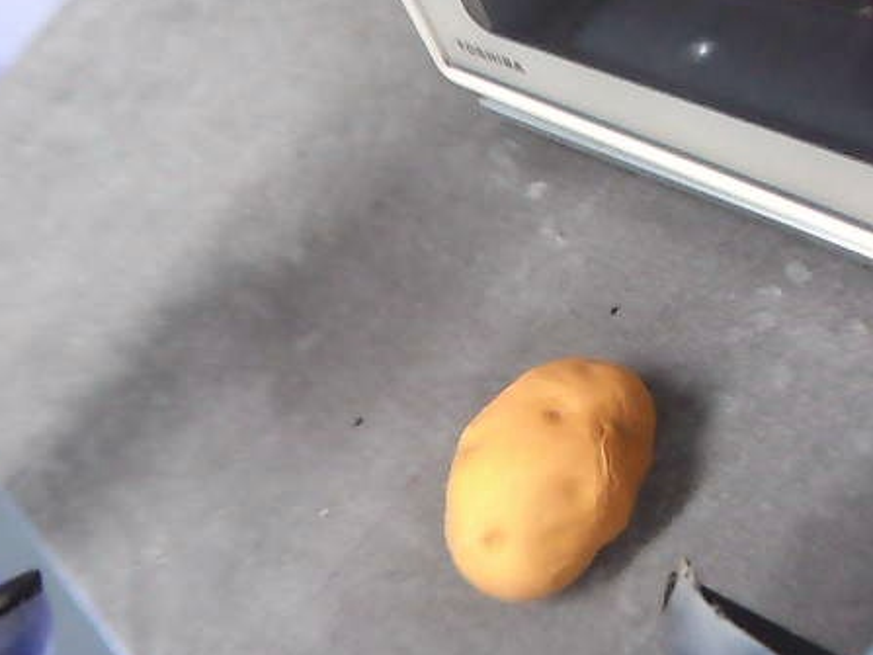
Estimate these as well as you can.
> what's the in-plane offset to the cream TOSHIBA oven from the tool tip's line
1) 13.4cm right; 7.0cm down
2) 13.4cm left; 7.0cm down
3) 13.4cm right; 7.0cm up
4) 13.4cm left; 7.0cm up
3) 13.4cm right; 7.0cm up
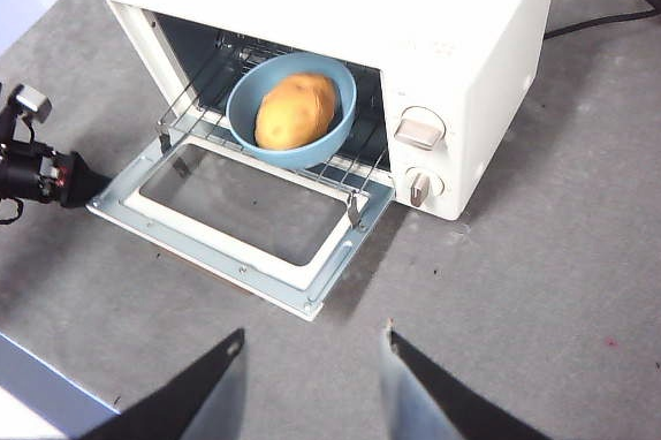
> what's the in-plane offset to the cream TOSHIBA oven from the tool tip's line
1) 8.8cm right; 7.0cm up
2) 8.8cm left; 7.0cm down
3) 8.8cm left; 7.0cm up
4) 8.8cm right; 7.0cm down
1) 8.8cm right; 7.0cm up
